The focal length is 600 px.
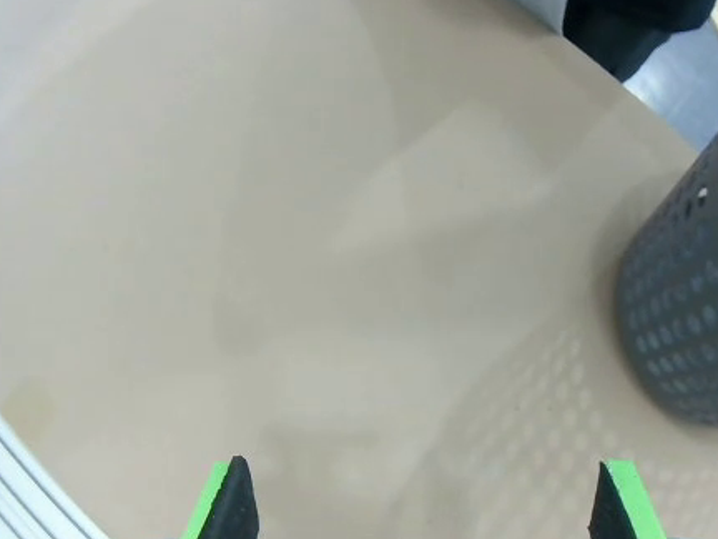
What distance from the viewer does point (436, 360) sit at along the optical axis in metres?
0.449

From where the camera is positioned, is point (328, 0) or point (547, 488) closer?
point (547, 488)

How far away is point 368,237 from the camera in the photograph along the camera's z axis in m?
0.473

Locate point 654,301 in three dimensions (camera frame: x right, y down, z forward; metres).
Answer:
(0.207, 0.021, 0.389)

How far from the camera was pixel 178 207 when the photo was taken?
0.468m

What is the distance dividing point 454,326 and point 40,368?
0.326 metres

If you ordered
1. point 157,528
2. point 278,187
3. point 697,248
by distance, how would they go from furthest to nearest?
point 278,187 > point 157,528 > point 697,248

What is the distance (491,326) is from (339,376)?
0.123 meters

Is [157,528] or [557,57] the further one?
[557,57]

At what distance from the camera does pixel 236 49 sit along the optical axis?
516mm

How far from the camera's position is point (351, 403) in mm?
434

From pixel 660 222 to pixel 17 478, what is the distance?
628 millimetres

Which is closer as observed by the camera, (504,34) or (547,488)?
(547,488)

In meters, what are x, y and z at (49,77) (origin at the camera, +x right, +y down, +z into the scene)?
(-0.292, -0.180, 0.496)

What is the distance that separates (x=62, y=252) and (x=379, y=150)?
27.4cm

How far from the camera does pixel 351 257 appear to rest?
46.7cm

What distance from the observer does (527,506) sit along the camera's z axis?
0.420 metres

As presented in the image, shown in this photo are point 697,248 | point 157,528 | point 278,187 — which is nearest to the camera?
point 697,248

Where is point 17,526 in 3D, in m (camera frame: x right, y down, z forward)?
(-0.355, 0.250, 0.507)

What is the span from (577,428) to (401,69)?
0.343m

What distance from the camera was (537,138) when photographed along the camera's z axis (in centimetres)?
51.3

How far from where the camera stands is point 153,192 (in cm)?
47.0

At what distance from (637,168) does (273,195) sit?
1.078 ft
